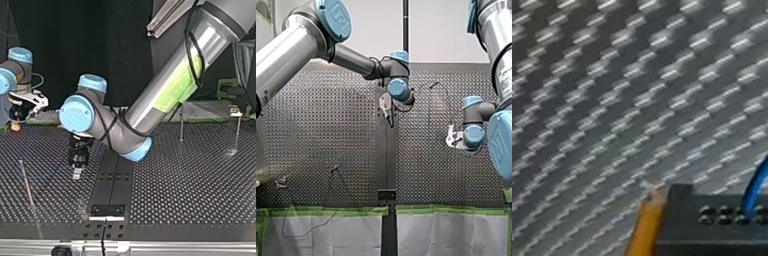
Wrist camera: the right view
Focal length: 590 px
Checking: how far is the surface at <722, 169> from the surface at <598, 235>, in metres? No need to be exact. Roughly 0.13 metres
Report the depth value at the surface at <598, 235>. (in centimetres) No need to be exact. Roughly 43 centimetres
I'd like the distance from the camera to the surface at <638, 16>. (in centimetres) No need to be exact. Roughly 28 centimetres
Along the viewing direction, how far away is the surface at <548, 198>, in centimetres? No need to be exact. Roughly 41 centimetres
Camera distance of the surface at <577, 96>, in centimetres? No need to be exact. Roughly 33 centimetres
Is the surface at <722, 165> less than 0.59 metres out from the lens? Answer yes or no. Yes
